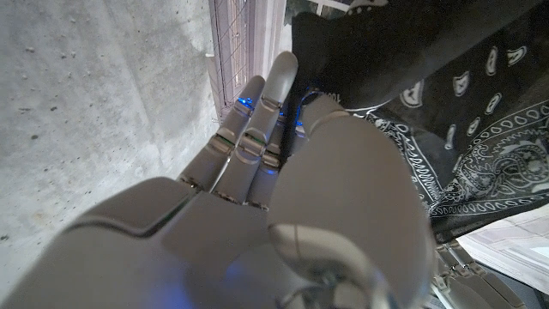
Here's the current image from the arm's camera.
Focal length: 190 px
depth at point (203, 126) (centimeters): 94.5
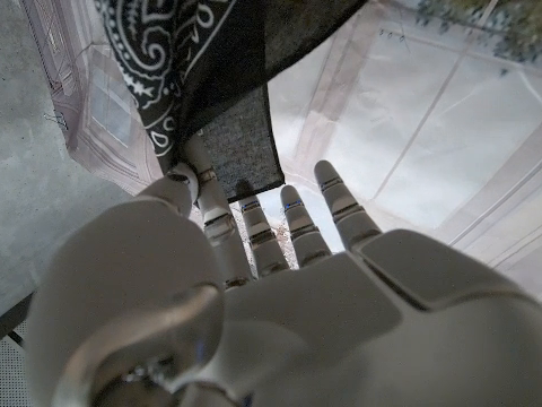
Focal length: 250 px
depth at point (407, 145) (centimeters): 28.8
